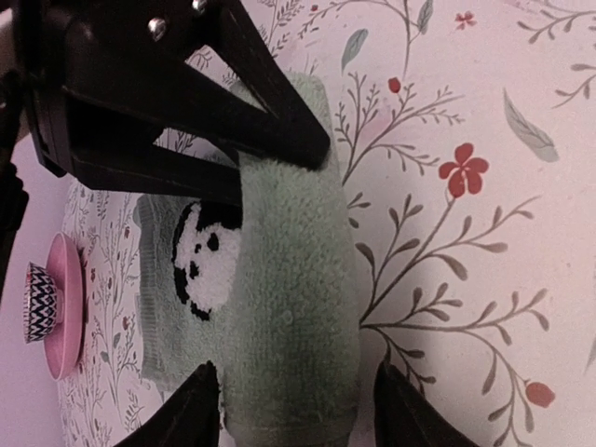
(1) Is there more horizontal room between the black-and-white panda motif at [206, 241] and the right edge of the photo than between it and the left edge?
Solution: Yes
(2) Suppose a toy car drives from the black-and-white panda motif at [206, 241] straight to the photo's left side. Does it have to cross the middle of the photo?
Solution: No
